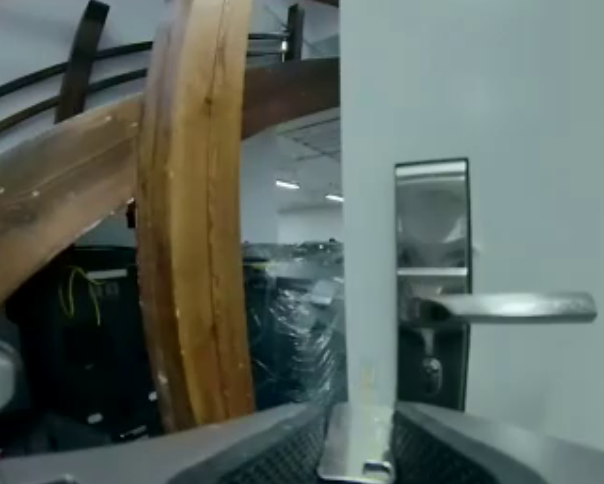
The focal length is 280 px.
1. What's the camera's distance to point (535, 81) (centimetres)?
18.0
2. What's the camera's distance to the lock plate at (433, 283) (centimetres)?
23.0
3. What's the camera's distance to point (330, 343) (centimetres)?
99.6
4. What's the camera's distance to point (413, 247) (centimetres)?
24.2
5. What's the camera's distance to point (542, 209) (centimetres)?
18.2
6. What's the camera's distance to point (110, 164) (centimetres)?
50.1
